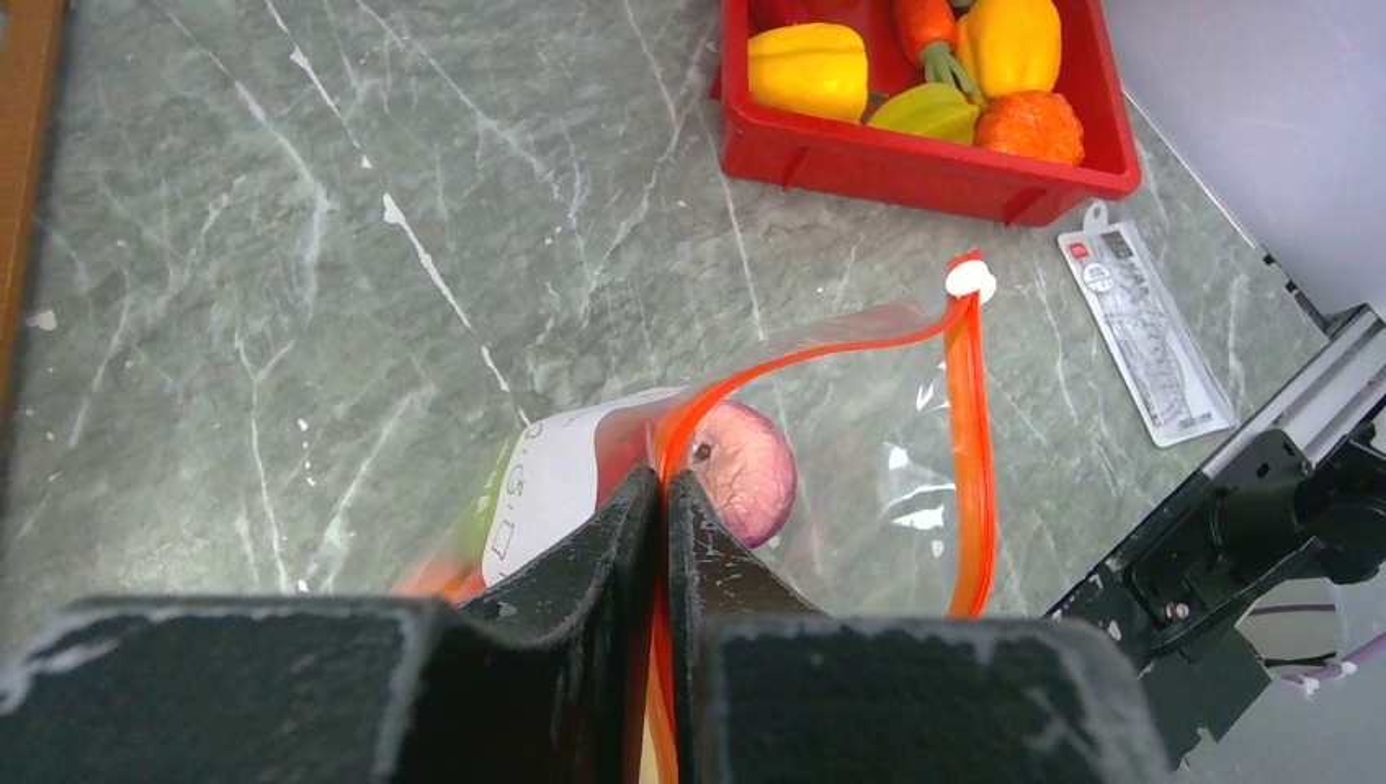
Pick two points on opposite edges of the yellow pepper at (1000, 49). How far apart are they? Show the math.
Actual span ≈ 7.3 cm
Edges: (956, 49), (1061, 49)
Span in the image = 1061 − 956 = 105 px
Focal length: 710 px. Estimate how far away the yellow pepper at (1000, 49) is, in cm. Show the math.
Distance from the camera = focal length × actual span ÷ span in the image = 710 × 7.3 ÷ 105 = 49.4 cm
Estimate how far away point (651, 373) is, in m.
0.425
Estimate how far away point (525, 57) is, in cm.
47.4
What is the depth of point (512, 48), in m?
0.474
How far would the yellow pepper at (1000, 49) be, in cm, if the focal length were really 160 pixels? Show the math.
Distance from the camera = focal length × actual span ÷ span in the image = 160 × 7.3 ÷ 105 = 11.1 cm
